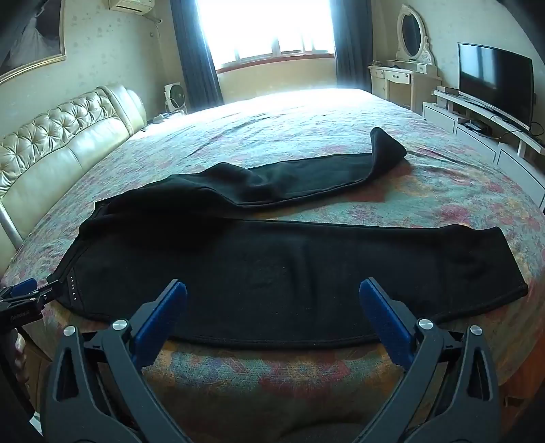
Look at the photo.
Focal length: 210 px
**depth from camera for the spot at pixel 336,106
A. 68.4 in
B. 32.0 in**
B.

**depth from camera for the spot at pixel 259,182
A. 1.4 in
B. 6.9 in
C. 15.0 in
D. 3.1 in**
C.

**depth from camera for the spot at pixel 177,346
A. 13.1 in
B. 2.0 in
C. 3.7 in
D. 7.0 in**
D.

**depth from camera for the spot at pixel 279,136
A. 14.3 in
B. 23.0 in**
B.

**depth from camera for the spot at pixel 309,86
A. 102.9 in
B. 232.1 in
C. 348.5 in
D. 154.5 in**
A.

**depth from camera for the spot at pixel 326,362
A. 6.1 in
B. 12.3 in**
A.

